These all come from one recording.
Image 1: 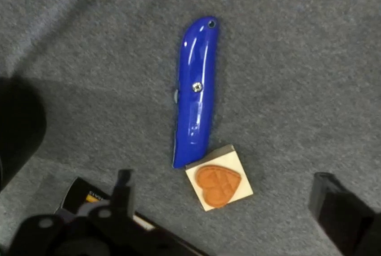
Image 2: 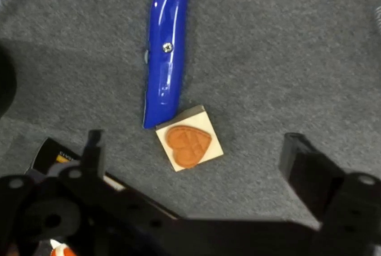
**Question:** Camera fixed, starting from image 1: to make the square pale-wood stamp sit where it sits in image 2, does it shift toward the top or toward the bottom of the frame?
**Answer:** toward the top

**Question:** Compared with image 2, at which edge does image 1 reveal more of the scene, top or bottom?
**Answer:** top

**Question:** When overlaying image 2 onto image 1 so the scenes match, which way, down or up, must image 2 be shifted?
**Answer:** down

